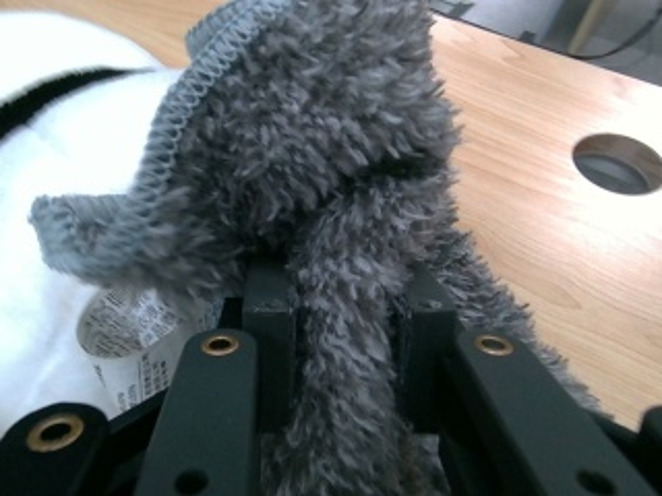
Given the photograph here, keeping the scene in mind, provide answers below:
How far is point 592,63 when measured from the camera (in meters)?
1.390

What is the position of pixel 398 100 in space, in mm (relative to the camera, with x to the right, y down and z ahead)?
(12, -27, 84)

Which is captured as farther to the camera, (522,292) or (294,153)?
(522,292)

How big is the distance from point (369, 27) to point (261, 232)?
0.043 m

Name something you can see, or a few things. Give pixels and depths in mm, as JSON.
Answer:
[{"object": "fuzzy grey cloth", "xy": [321, 156], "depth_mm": 83}]

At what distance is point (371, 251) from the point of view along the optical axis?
0.276 ft

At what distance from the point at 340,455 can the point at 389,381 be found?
0.60 inches

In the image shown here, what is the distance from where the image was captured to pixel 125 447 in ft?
0.202

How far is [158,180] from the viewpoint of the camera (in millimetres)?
80

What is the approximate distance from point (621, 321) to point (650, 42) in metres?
1.468

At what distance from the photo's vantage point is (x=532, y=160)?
0.904ft

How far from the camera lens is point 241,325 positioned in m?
0.082

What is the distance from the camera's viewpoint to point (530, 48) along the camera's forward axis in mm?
338

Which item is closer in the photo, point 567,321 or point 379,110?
point 379,110

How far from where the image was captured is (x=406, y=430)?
0.083 metres

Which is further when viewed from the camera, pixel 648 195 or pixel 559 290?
pixel 648 195

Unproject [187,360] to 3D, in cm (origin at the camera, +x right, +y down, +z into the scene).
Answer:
(-2.2, 1.7, 6.6)

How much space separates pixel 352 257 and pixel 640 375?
185 millimetres
